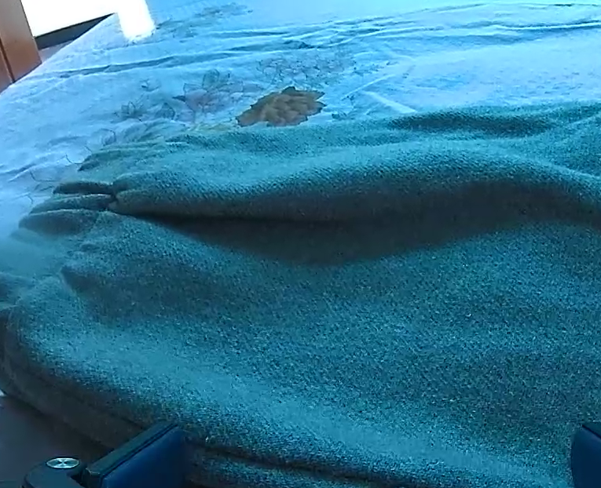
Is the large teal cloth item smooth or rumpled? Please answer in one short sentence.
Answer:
The teal cloth item is rumpled.
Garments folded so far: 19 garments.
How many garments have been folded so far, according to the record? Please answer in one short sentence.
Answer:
So far, 19 garments have been folded.
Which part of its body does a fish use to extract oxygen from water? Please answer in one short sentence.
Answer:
A fish uses its gills to extract oxygen from water.
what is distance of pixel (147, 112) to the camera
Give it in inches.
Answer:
approx. 18 inches
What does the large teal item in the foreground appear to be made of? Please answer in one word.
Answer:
Fabric.
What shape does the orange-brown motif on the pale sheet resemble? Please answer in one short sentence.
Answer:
The motif is shaped like a flower.
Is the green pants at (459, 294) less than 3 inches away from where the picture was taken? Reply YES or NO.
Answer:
NO
